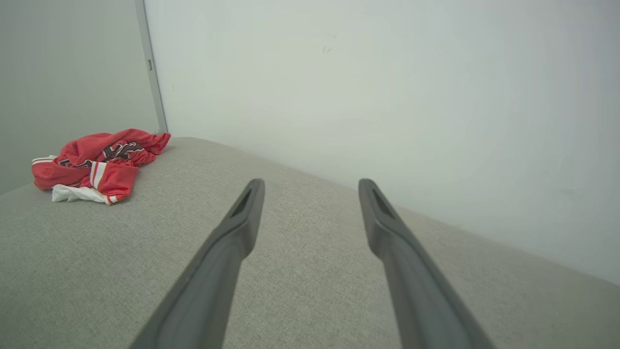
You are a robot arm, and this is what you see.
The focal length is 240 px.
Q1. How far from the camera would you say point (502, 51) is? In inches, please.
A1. 16.3 in

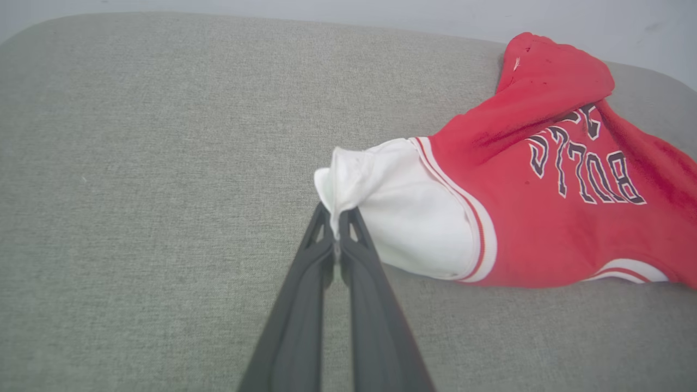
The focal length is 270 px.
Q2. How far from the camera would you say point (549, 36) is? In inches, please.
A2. 21.6 in

